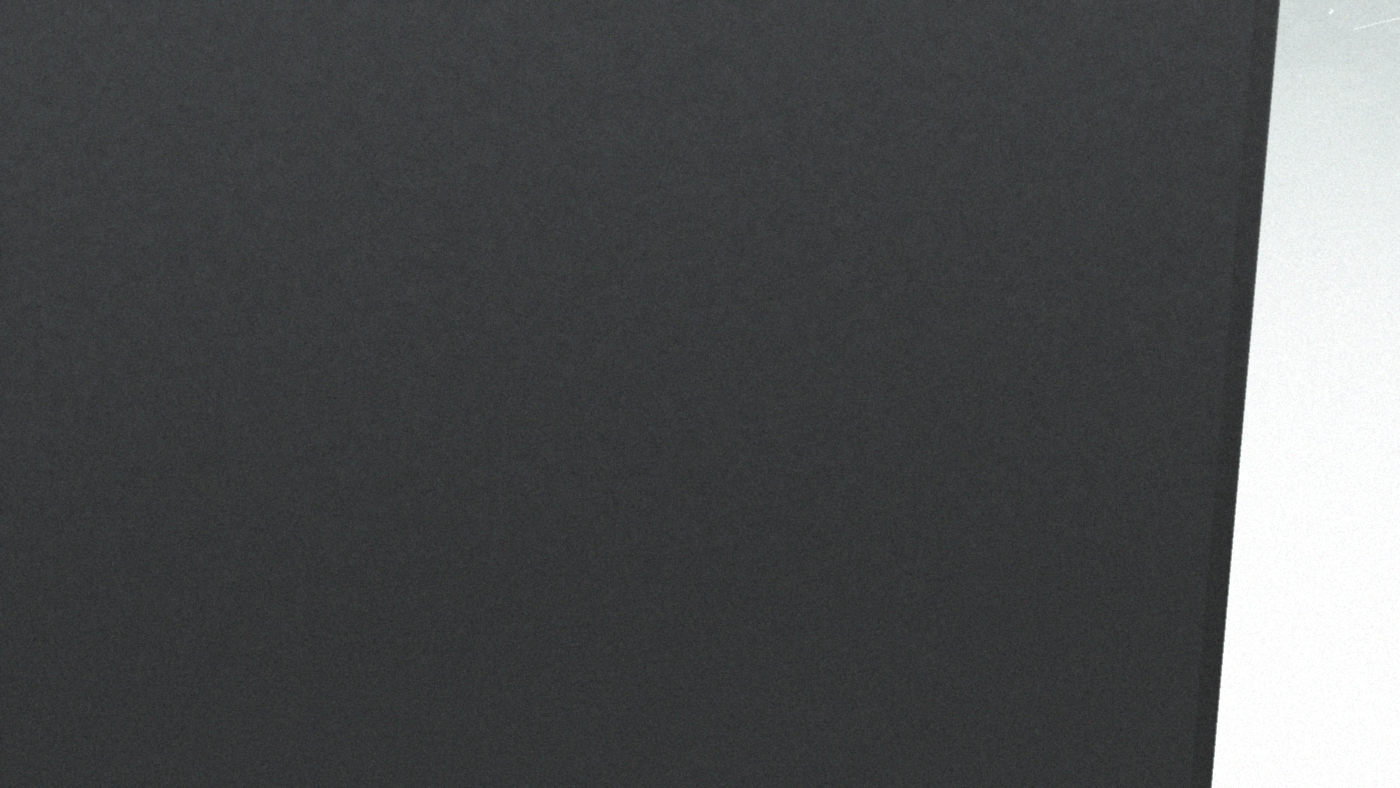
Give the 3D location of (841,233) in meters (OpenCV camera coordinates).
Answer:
(0.014, -0.016, 0.349)

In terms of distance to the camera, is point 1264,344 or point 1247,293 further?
point 1264,344

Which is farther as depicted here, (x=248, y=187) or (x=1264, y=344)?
(x=1264, y=344)

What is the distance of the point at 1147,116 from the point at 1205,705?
0.081m

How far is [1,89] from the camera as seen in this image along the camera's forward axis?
1.126 feet

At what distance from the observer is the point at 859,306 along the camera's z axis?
35.4 cm

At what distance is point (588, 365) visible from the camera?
0.359 metres

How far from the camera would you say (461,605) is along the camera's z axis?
14.84 inches

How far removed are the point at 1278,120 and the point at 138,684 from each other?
2.811 feet

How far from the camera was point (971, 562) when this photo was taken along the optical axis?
371 millimetres

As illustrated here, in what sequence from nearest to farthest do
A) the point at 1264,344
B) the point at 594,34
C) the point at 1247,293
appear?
the point at 594,34
the point at 1247,293
the point at 1264,344

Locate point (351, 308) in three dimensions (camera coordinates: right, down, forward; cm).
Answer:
(-3.5, -0.9, 35.6)

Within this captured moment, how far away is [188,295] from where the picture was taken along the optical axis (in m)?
0.356

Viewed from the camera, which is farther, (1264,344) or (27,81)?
(1264,344)

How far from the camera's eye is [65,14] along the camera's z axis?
0.338 m

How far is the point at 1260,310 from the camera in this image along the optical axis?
1.094 m

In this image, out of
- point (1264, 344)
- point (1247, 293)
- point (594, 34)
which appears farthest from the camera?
point (1264, 344)

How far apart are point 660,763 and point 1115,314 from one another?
7.6 cm

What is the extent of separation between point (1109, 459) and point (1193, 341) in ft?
0.055

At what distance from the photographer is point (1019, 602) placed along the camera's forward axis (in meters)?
0.374

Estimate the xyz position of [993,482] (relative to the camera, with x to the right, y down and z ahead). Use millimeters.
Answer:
(31, 9, 365)

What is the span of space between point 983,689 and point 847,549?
0.95 inches

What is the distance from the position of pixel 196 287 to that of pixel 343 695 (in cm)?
5.4
